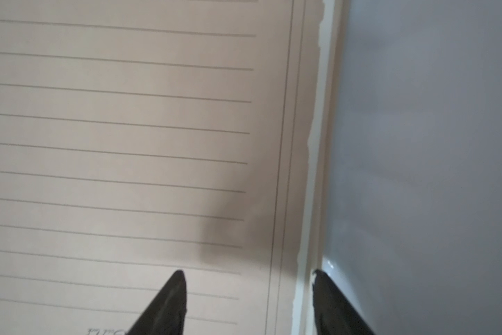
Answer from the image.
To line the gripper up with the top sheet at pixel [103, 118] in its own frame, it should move 6.1 centimeters left and 5.4 centimeters up.
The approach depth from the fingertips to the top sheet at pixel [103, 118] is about 2.9 centimeters.
